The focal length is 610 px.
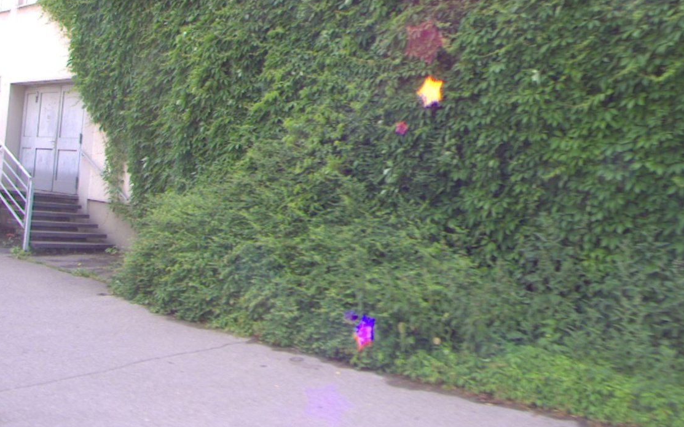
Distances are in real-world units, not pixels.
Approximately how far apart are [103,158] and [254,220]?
6.10m

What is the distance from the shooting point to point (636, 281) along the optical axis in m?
5.08

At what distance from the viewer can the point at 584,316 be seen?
17.6 feet

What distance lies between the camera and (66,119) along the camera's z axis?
43.3 feet

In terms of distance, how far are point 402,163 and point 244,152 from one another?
8.11 ft

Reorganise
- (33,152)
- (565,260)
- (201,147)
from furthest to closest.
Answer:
(33,152)
(201,147)
(565,260)

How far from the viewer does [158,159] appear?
9958 mm

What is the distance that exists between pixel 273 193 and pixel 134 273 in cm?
187

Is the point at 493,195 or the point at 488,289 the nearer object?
the point at 488,289

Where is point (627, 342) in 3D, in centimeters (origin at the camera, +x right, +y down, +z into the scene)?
(230, 100, 476)

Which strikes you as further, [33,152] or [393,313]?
[33,152]

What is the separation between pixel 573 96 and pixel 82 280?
6561 millimetres

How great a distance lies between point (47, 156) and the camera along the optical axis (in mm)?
13636

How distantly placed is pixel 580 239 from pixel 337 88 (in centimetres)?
334

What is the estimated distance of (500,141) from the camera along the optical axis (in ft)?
19.5

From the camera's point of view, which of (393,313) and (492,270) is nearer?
(393,313)

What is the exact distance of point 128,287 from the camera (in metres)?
7.26

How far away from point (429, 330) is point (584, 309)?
1410mm

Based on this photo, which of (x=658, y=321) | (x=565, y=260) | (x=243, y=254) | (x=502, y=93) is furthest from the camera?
(x=243, y=254)

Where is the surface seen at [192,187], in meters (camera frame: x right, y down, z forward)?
(-1.87, -0.32, 7.69)

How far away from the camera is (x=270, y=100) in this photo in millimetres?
7733

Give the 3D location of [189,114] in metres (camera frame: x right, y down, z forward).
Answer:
(-2.19, -1.37, 8.88)

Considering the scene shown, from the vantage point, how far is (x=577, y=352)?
16.1 feet
